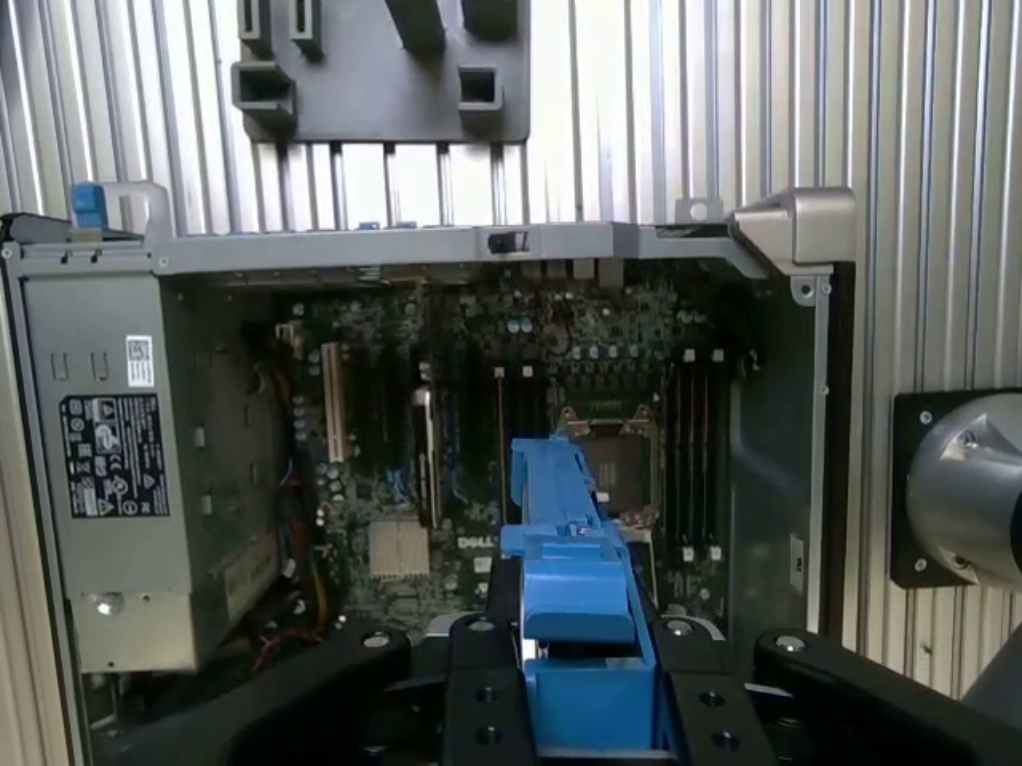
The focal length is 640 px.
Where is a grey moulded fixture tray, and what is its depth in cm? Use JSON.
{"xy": [353, 71], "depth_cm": 44.3}
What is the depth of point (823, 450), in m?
0.340
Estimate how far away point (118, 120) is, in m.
0.449
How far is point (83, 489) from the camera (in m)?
0.323
